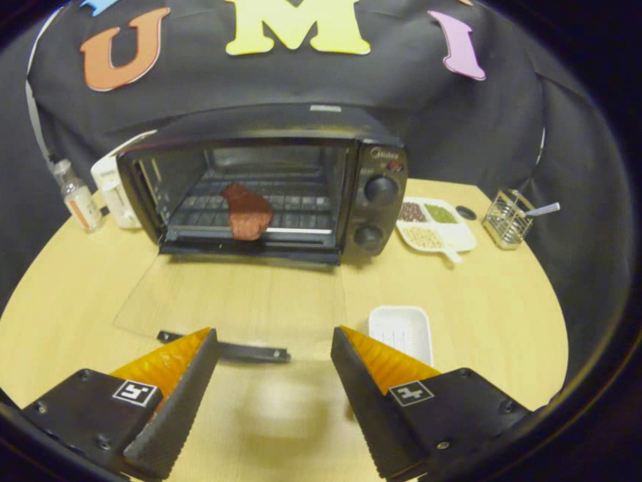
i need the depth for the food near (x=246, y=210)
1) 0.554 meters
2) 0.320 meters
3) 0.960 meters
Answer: 2) 0.320 meters
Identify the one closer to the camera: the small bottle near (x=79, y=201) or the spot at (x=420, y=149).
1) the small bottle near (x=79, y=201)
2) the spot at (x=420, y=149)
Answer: 1) the small bottle near (x=79, y=201)
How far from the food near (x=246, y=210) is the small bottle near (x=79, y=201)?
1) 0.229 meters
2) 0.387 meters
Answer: 2) 0.387 meters
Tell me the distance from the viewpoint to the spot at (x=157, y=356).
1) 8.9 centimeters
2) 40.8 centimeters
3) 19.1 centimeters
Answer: 1) 8.9 centimeters
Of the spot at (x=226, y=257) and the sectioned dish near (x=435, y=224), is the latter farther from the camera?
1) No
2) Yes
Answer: 2) Yes
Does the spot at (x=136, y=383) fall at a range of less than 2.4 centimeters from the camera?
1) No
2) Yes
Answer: 1) No
